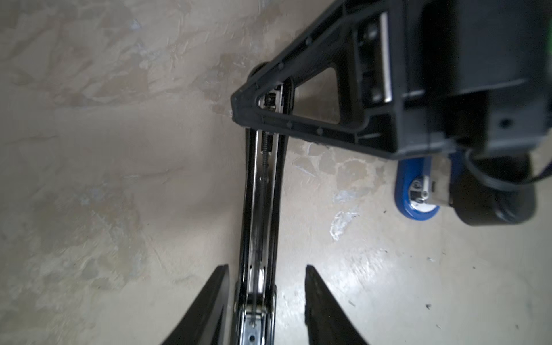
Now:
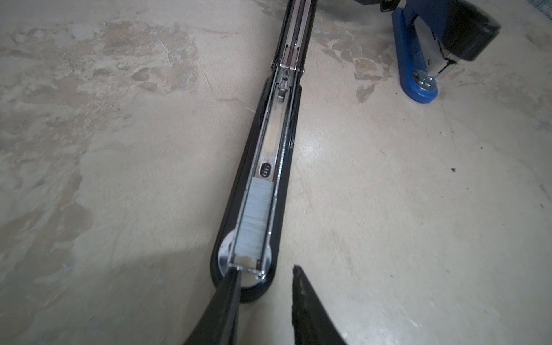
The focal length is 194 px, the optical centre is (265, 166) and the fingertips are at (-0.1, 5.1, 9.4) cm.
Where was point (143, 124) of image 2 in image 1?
[108, 331]
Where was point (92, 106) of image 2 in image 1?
[57, 322]
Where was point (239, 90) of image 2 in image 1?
[194, 263]
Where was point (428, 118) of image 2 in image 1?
[418, 239]
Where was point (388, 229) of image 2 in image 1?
out of view
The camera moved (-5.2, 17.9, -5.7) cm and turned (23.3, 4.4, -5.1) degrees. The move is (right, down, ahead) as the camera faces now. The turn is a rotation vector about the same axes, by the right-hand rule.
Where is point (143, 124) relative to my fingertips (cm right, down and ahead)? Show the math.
Match in image 1: (108, 331)
Lens distortion: small
Corrected for the turn = (108, 331) rotated by (-23.3, -4.4, 5.1) degrees = (-84, 563)
Parallax in y = 563 - 124 = 439 px
Pixels from centre = 563 - 166 = 397 px
Depth = (focal length × move down - pixels from centre × move ahead) / parallax = (194 × 17.9 - 397 × (-5.7)) / 439 = (3472.6 - (-2262.9)) / 439 = 5735.5 / 439 = 13.1 cm
Right of the camera ≈ -8.2 cm
Down from the camera ≈ -2.6 cm
From the fingertips = (right, down, depth) - fingertips = (-8.2, -2.6, 13.1) - (-0.1, 5.1, 9.4) = (-8.1, -7.7, 3.7) cm
Would closing now pinch that exact spot? no
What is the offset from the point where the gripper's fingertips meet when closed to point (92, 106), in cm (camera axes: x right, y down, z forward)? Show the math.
Match in image 1: (57, 322)
Lens distortion: small
Corrected for the turn = (57, 322) rotated by (-23.3, -4.4, 5.1) degrees = (-175, 535)
Parallax in y = 535 - 106 = 429 px
Pixels from centre = 535 - 166 = 369 px
Depth = (focal length × move down - pixels from centre × move ahead) / parallax = (194 × 17.9 - 369 × (-5.7)) / 429 = (3472.6 - (-2103.3)) / 429 = 5575.9 / 429 = 13.0 cm
Right of the camera ≈ -11.6 cm
Down from the camera ≈ -3.8 cm
From the fingertips = (right, down, depth) - fingertips = (-11.6, -3.8, 13.0) - (-0.1, 5.1, 9.4) = (-11.5, -8.9, 3.6) cm
Would closing now pinch that exact spot? no
